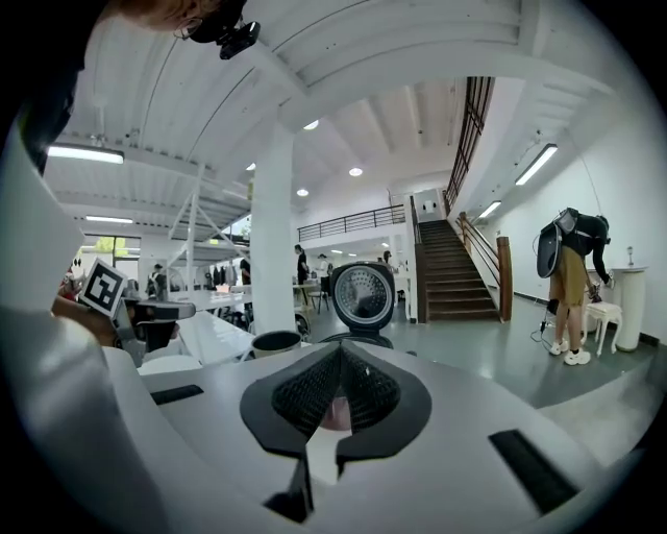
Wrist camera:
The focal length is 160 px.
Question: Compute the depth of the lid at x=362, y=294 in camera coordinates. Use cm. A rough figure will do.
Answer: 60 centimetres

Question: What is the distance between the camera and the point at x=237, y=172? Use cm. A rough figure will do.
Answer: 175 centimetres

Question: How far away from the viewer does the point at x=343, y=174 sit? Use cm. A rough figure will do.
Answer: 636 centimetres

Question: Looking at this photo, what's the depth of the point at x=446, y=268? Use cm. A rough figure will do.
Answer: 318 centimetres

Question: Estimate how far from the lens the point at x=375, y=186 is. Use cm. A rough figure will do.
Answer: 597 centimetres

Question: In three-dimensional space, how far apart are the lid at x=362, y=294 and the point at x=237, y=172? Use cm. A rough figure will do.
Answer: 237 centimetres

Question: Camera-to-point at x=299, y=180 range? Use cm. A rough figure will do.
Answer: 625 centimetres

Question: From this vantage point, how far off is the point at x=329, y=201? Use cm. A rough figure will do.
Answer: 688 centimetres

